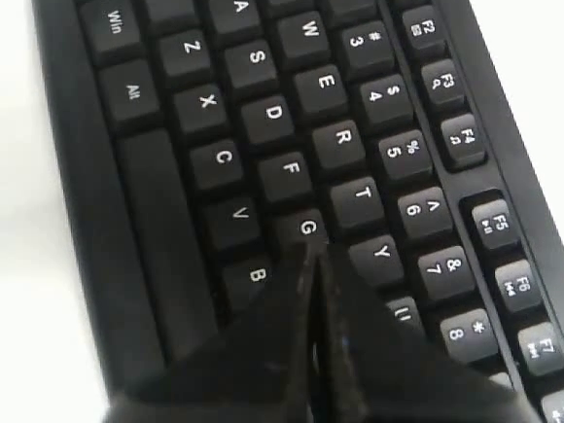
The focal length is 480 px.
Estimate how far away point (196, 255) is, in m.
0.143
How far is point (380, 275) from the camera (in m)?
0.143
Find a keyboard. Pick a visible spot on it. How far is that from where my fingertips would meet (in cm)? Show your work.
Where the fingertips would meet: pixel (316, 304), depth ≈ 12.0 cm
Keyboard: pixel (251, 106), depth ≈ 15.1 cm
Ahead = object depth - fingertip depth = 15.1 - 12.0 = 3.1 cm
Right of the fingertips ≈ -2.0 cm
Down from the fingertips ≈ -5.4 cm
Straight-line distance = √(ahead² + right² + down²) = √(3.1² + (-2.0)² + (-5.4)²) = 6.5 cm
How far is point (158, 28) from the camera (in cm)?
15.5
